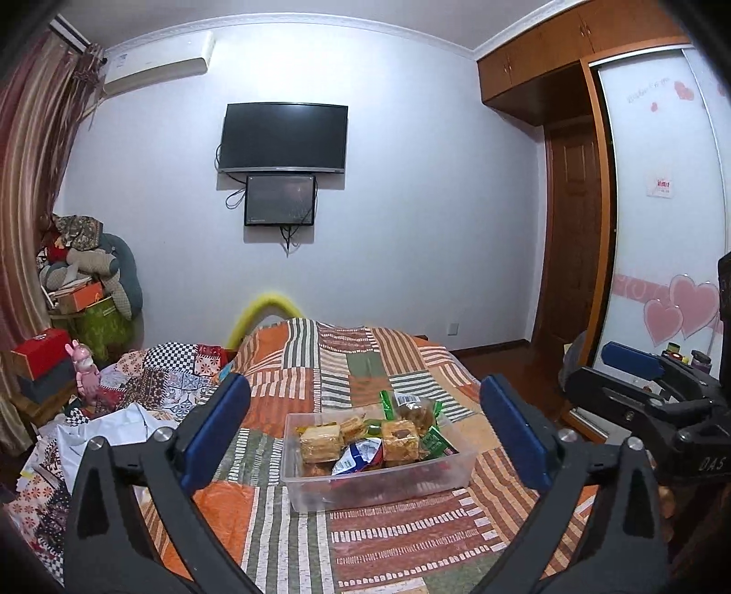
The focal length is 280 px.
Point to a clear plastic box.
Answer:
[366,489]

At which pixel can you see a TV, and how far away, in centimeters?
[283,137], 133.9 centimeters

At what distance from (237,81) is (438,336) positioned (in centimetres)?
223.1

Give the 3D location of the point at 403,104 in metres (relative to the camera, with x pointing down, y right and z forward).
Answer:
(-1.256, 0.239, 1.533)

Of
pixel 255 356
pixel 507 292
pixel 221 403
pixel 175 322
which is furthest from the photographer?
pixel 507 292

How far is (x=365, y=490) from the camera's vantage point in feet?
0.945

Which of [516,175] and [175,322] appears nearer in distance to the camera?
[175,322]

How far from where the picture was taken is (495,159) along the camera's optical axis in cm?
180.5

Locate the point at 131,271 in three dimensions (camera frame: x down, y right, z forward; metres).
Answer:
(-0.141, -1.395, 1.233)

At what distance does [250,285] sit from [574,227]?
91.72 inches

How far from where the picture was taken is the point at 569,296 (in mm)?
1778

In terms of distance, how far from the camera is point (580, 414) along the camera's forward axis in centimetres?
109.6

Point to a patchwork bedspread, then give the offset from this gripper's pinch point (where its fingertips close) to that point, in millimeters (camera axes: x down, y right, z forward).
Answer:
(347, 375), offset (181, -51, 607)

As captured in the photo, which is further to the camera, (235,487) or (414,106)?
(414,106)

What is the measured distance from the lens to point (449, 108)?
1621 mm

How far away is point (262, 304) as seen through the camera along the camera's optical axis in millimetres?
1573

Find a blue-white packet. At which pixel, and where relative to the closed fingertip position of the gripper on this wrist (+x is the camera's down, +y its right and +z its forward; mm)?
(361,459), offset (172, -6, 180)

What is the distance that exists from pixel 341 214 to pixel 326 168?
0.290 metres

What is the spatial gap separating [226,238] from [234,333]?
1.861 ft

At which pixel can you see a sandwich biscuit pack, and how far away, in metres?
(320, 443), 0.334 metres

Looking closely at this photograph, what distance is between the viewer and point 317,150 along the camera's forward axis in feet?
4.626

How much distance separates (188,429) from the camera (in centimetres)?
7.0
